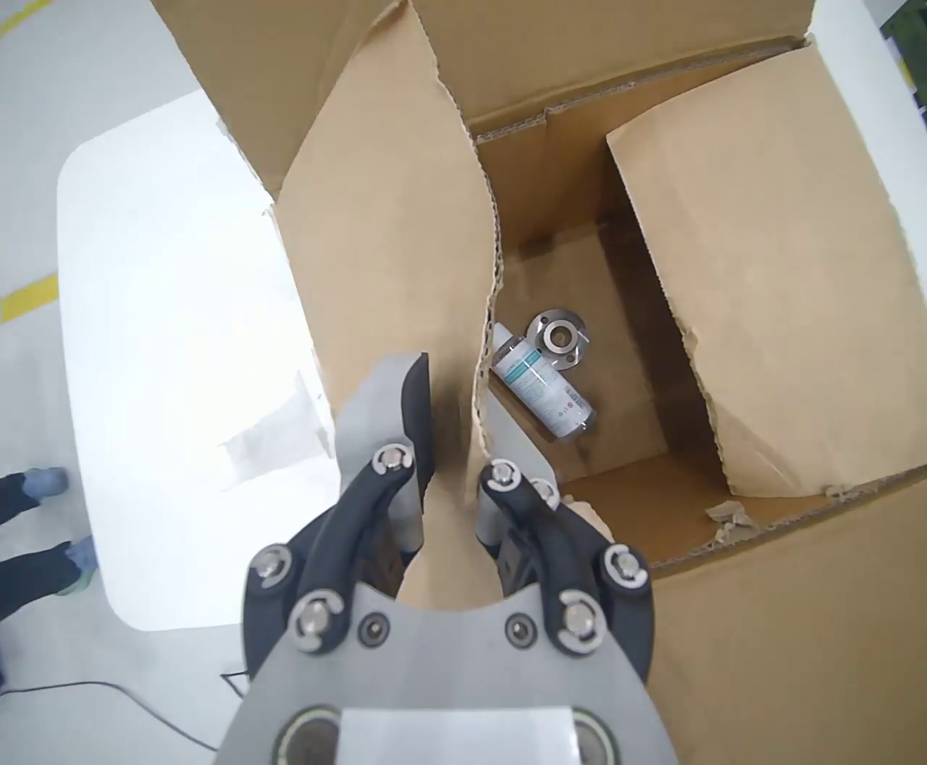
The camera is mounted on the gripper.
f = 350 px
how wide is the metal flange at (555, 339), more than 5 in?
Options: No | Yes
No
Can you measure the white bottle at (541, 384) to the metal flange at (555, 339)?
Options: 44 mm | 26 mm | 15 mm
44 mm
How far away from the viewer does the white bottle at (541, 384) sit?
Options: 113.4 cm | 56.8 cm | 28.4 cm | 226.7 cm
28.4 cm
